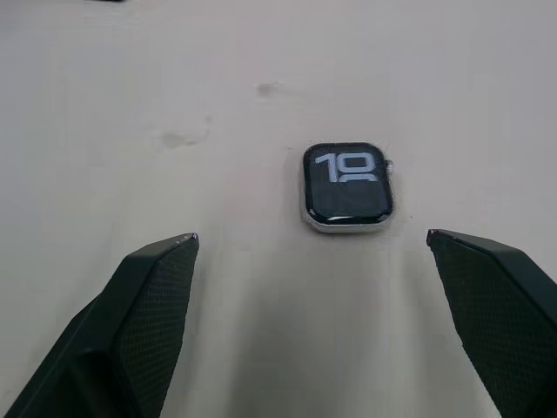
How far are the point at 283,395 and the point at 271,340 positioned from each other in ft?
0.050

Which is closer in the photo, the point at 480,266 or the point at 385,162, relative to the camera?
the point at 480,266

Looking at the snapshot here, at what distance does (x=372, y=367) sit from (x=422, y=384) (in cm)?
1.4

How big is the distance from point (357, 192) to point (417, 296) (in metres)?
0.040

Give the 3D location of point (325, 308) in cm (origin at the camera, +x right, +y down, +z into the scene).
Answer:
(1.5, 3.2, 10.9)

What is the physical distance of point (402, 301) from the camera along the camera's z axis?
0.357ft

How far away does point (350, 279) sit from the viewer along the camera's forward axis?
0.372 ft

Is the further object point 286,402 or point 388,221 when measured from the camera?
point 388,221

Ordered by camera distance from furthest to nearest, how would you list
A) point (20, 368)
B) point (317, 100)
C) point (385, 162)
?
point (317, 100), point (385, 162), point (20, 368)

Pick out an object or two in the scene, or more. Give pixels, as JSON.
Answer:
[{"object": "bench", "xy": [175, 87]}]

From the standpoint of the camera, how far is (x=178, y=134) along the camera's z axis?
0.499ft

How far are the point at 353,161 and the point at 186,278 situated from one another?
0.073 m

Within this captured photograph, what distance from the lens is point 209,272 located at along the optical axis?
4.57 inches

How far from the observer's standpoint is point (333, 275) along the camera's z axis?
0.114 metres

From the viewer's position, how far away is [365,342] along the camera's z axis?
0.337 feet

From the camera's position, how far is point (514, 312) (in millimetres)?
66

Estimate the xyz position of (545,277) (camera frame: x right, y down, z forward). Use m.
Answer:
(0.054, 0.013, 0.066)

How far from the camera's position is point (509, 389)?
6.7 centimetres
